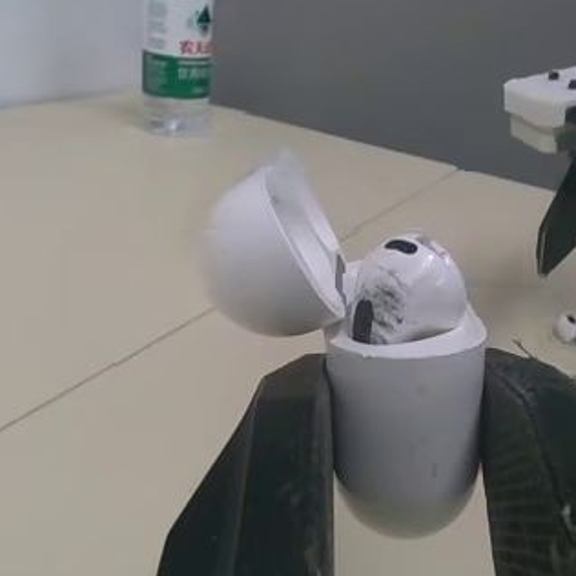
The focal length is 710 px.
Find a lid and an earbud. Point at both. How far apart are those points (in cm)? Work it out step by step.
Lid: pixel (272, 263), depth ≈ 8.5 cm
Earbud: pixel (411, 298), depth ≈ 8.3 cm
Difference across the image ≈ 1.7 cm
Depth difference = 8.5 - 8.3 = 0.2 cm
Straight-line distance = sqrt(difference across the image^2 + depth difference^2) = sqrt(1.7^2 + 0.2^2) = 1.7 cm
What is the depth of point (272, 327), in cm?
9.1
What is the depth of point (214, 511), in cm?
6.7
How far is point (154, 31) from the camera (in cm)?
66.6
